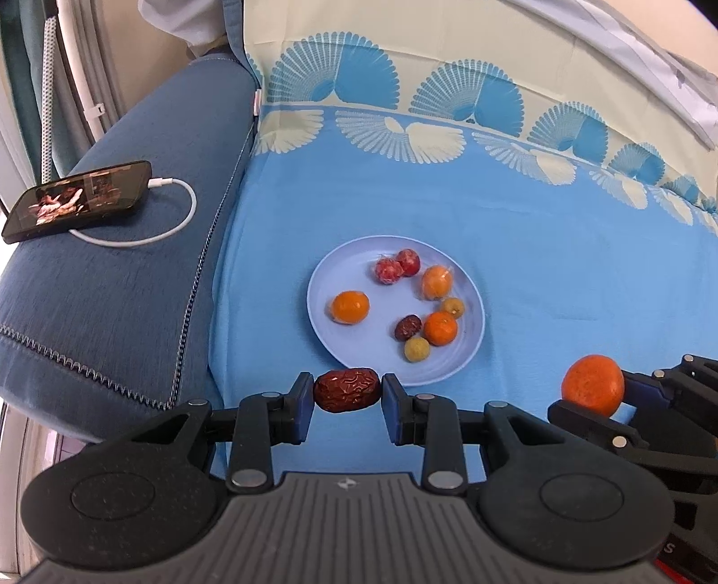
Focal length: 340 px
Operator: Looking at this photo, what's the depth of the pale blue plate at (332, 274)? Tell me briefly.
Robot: 38.0 cm or so.
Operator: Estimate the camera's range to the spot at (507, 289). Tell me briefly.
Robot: Depth: 40.3 cm.
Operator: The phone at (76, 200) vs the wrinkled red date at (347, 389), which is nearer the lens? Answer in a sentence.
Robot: The wrinkled red date is the nearer one.
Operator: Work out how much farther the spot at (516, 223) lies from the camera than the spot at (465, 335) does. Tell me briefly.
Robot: Close to 13.8 cm.
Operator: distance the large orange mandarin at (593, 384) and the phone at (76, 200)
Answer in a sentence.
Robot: It's about 39.0 cm.
